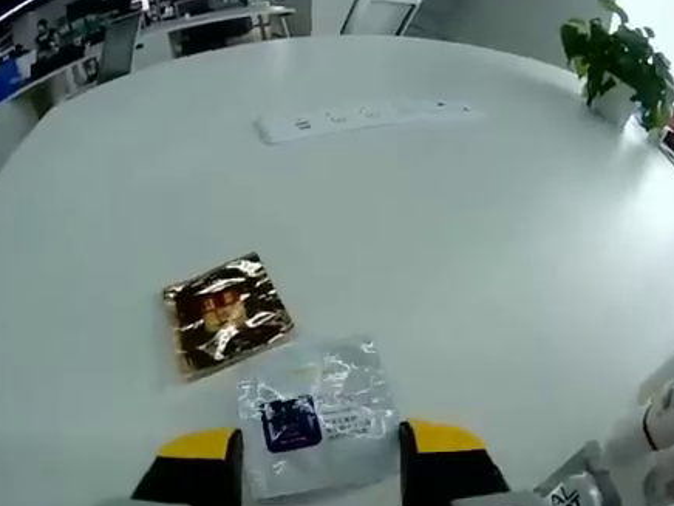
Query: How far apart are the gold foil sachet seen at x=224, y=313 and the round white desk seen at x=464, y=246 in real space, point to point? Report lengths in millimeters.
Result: Somewhere around 160 millimeters.
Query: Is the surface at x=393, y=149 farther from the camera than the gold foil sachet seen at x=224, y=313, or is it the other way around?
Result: The surface at x=393, y=149 is further.
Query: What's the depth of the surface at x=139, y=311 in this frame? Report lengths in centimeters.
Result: Roughly 16.6 centimeters from the viewpoint.
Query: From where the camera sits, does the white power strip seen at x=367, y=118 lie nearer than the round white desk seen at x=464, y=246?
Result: no
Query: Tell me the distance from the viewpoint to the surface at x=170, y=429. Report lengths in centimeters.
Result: Close to 12.3 centimeters.
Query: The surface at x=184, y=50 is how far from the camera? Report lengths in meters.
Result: The surface at x=184, y=50 sits about 2.577 meters away.
